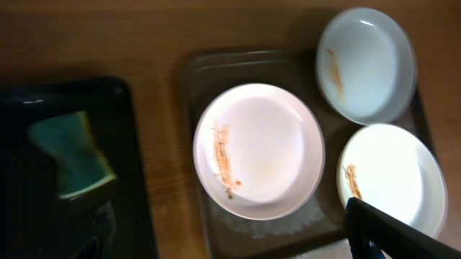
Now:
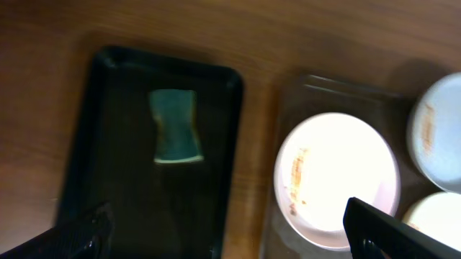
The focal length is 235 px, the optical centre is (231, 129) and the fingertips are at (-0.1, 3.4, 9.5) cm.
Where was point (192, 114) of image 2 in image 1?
[89, 135]
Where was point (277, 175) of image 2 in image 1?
[199, 166]
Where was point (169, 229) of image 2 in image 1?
out of view
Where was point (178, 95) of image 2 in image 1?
[62, 122]
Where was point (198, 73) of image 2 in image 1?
[78, 92]
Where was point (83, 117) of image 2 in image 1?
out of view
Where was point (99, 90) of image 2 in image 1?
out of view
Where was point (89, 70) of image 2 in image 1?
out of view
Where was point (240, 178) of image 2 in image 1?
[164, 182]
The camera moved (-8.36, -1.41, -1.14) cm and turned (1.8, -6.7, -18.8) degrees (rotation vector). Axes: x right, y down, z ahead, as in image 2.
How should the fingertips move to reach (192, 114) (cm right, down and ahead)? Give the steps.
In image 1: (89, 135)
Lens distortion: small
With the camera's turn undone = (89, 135) rotated by (-1.8, 6.7, 18.8) degrees = (128, 103)
Parallax in x = 128 - 192 = -64 px
Pixels from centre = 128 - 231 = -103 px
Depth = (focal length · move right - pixels from centre · move ahead) / parallax = (235 · (-8.36) - (-103) · (-1.14)) / (-64) = (-1964.6 - 117.42) / (-64) = -2082.02 / (-64) = 32.5 cm
Right of the camera = (x - centre x) · depth / focal length = (192 - 231) · 32.5 / 235 = -5.4 cm
Down from the camera = (y - centre y) · depth / focal length = (114 - 129) · 32.5 / 235 = -2.1 cm
Offset = (right, down, depth) - fingertips = (-5.4, -2.1, 32.5) - (-0.1, 3.4, 9.5) = (-5.3, -5.5, 23.0) cm
Is that point where the fingertips would close? no
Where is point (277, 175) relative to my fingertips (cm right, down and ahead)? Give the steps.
In image 1: (199, 166)
Lens distortion: small
With the camera's turn undone = (199, 166) rotated by (-1.8, 6.7, 18.8) degrees = (215, 165)
Parallax in x = 215 - 277 = -62 px
Pixels from centre = 215 - 231 = -16 px
Depth = (focal length · move right - pixels from centre · move ahead) / parallax = (235 · (-8.36) - (-16) · (-1.14)) / (-62) = (-1964.6 - 18.24) / (-62) = -1982.84 / (-62) = 32.0 cm
Right of the camera ≈ 6.4 cm
Down from the camera ≈ 6.2 cm
Offset = (right, down, depth) - fingertips = (6.4, 6.2, 32.0) - (-0.1, 3.4, 9.5) = (6.5, 2.8, 22.5) cm
Is that point where the fingertips would close? no
